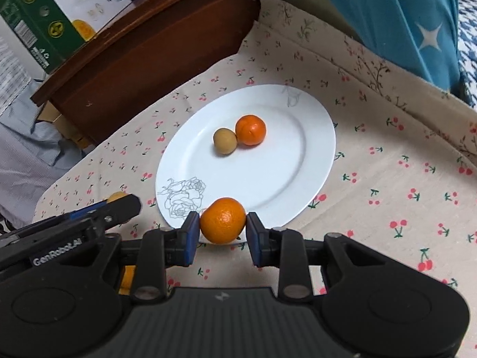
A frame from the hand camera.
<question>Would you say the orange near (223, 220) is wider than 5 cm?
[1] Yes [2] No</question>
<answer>2</answer>
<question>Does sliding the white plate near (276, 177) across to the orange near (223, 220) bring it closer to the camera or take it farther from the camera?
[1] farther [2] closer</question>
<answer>2</answer>
